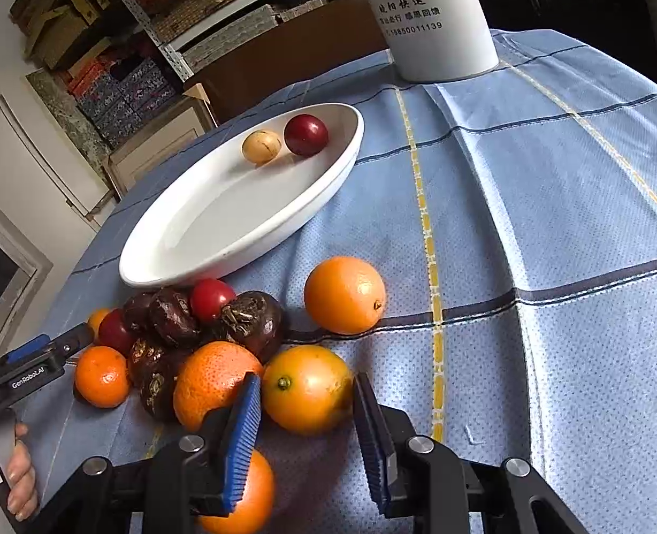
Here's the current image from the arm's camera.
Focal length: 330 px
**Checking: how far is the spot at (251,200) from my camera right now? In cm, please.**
Approximately 29.1cm

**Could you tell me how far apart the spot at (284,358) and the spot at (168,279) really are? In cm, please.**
Approximately 11.3cm

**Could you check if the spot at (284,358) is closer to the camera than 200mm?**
Yes

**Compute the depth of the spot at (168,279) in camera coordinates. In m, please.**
Approximately 0.192m

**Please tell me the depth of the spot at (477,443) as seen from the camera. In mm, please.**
Approximately 98mm

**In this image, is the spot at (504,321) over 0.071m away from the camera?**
Yes

